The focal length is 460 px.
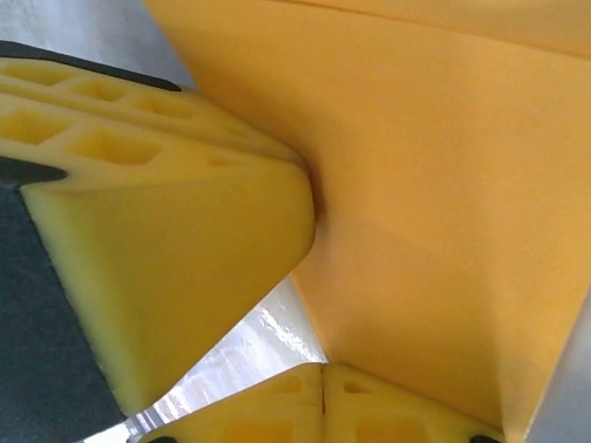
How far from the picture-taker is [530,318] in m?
0.055

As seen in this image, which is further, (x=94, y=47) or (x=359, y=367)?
(x=94, y=47)

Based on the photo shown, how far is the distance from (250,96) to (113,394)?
52 millimetres

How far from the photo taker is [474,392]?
0.216 feet

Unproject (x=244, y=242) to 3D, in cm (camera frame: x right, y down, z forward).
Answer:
(-0.7, 0.3, 6.7)

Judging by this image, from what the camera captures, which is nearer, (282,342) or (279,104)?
(279,104)

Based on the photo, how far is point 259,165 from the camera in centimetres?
6.9

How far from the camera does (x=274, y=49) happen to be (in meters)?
0.074

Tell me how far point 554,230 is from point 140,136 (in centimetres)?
5.7

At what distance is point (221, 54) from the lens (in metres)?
0.085

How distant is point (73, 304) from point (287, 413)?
0.116 feet

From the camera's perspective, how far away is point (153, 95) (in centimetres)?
8.8

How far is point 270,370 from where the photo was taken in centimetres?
12.0

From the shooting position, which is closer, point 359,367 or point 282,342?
point 359,367

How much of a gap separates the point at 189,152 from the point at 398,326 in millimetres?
42

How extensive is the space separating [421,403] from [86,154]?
0.062 metres

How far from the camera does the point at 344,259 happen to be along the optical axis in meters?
0.079

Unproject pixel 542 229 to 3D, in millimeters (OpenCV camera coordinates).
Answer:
(27, 1, 50)

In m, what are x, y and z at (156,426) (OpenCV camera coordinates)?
(-0.079, 0.117, 0.269)

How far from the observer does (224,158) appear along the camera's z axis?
0.227 feet

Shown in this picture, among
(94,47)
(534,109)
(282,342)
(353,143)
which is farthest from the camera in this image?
(94,47)

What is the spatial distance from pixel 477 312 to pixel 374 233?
0.019 metres

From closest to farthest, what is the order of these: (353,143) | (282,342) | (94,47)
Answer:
(353,143), (282,342), (94,47)
